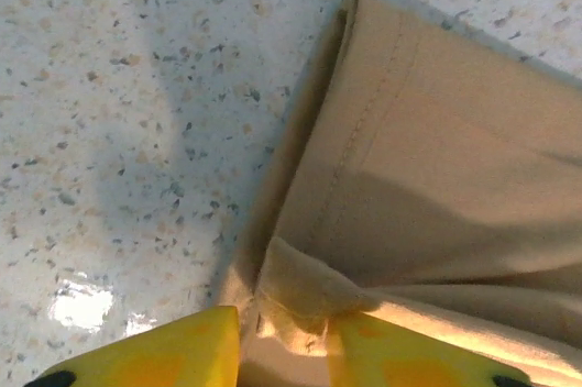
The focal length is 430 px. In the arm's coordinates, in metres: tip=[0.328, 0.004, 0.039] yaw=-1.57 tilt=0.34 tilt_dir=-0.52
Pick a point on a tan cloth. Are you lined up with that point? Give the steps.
Tan cloth: pixel (443, 197)
Where the gripper would land: (271, 299)
Gap right in the image ≈ 0.052 m
Gap up in the image ≈ 0.022 m
Image right, in the arm's axes = (cos(yaw), sin(yaw)) = (cos(-1.57), sin(-1.57)) = (0.001, -1.000)
Image up, in the arm's axes = (-sin(yaw), cos(yaw)) = (1.000, 0.001)
Move = gap right × image right + gap up × image up = 0.052 × (0.001, -1.000) + 0.022 × (1.000, 0.001) = (0.022, -0.052) m
Target = tip + move = (0.328, 0.004) + (0.022, -0.052) = (0.350, -0.048) m
Length of the move = √(0.022² + (-0.052)²) = 0.056 m
Lined up (within 0.02 m)? 0.056 ≥ 0.02, so no
